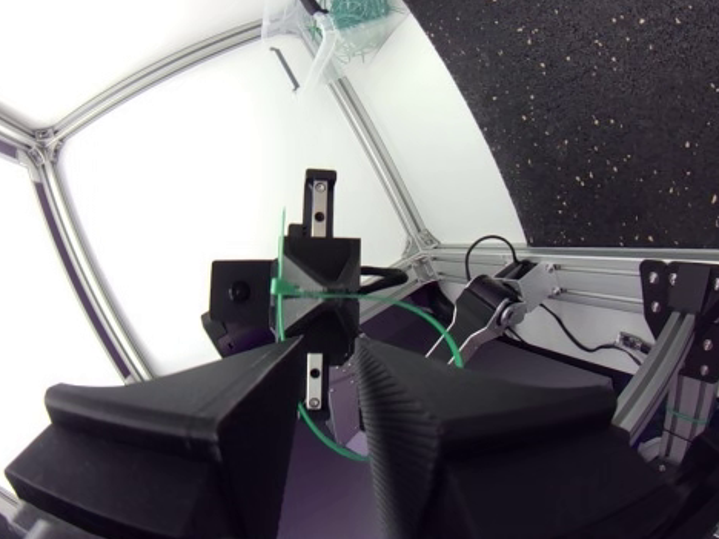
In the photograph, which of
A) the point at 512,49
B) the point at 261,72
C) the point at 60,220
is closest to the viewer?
the point at 512,49

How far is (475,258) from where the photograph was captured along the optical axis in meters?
0.646

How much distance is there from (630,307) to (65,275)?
3.381ft

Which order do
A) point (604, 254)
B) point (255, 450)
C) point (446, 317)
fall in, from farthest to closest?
point (446, 317) > point (604, 254) > point (255, 450)

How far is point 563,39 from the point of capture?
26.9cm

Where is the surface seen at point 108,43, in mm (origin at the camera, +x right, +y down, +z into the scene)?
(-491, -446, 446)

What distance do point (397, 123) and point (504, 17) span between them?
0.402 metres

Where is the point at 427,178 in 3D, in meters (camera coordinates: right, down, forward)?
(0.148, -0.192, 0.722)

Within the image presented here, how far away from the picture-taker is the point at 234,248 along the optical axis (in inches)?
29.76

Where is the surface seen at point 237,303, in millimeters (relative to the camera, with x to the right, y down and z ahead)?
(-86, 25, 236)

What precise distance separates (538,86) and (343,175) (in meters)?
0.547

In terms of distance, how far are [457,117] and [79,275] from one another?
85.0cm

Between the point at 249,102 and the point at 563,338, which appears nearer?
the point at 563,338

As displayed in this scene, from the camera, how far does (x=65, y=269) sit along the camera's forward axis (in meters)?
0.575

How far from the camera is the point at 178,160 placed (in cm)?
69.9

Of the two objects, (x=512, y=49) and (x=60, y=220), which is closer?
(x=512, y=49)

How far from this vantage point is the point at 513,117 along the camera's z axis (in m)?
0.409

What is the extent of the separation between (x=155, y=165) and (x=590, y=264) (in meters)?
0.861

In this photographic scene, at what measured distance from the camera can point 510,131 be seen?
42.9 centimetres

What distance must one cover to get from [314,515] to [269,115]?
1.618 m

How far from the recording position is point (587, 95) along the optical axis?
0.947 ft

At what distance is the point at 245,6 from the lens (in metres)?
0.605

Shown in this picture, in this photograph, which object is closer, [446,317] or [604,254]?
[604,254]
